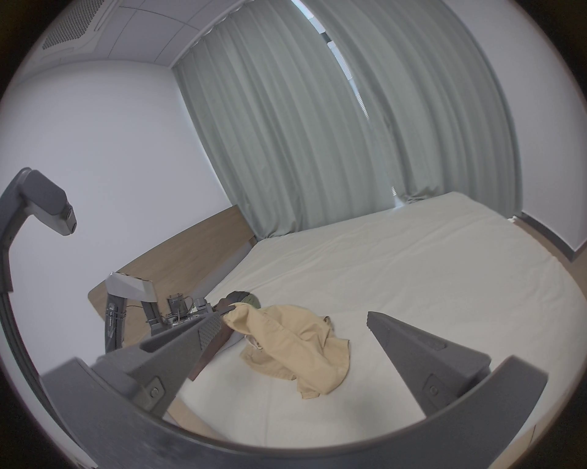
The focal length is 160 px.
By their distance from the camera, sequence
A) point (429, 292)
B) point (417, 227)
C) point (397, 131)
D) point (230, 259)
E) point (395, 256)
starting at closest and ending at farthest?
point (429, 292), point (395, 256), point (417, 227), point (397, 131), point (230, 259)

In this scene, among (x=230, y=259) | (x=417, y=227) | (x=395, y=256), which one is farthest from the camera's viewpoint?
(x=230, y=259)

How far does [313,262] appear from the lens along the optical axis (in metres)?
0.926

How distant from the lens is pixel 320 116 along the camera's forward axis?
1.044 m

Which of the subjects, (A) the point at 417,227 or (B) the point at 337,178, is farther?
(B) the point at 337,178

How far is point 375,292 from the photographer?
538 millimetres

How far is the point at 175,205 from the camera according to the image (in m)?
1.098

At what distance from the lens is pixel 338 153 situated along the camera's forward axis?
1.146 m

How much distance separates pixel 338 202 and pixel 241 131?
1.110 m

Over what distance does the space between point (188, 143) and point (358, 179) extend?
165.8cm

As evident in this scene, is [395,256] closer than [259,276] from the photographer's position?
Yes

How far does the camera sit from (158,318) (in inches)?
13.16

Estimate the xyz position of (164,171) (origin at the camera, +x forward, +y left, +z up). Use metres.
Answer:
(1.042, 1.077, 0.527)

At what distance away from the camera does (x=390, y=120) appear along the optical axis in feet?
2.890

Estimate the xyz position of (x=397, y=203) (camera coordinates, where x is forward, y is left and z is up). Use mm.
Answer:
(1160, -867, 260)

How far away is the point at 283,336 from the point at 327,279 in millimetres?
376

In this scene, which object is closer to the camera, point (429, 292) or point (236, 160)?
point (429, 292)

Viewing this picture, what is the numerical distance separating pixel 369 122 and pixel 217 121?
4.526ft

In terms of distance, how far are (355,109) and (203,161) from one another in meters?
1.491

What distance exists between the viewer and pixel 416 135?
2.789 feet

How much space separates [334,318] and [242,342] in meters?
0.386

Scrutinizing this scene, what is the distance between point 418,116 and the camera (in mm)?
778

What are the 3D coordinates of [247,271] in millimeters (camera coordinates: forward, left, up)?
(1152, 342, -274)
